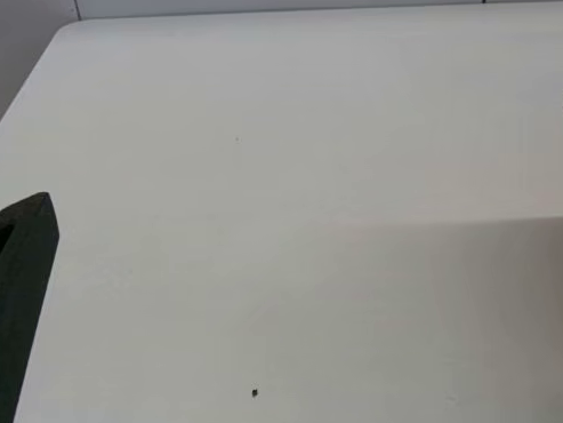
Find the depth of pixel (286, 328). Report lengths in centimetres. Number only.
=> 39.8
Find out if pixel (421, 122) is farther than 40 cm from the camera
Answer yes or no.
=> Yes
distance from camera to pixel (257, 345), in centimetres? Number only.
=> 38.9
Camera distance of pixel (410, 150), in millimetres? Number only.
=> 535
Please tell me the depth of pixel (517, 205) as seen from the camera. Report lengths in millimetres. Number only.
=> 480
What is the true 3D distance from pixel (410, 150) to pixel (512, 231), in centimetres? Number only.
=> 10.8
